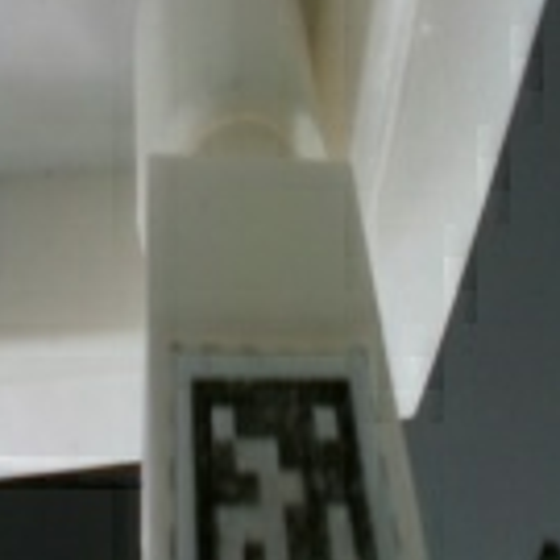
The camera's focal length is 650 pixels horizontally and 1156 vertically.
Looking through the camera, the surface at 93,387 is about 133 mm away.
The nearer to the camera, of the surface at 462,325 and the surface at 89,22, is the surface at 89,22.
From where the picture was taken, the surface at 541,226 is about 177 mm away.
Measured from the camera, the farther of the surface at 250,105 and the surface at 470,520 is the surface at 470,520.
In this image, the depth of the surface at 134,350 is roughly 129 mm.
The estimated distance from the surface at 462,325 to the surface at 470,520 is 74 mm.
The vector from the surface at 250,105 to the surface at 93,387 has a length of 52 mm.
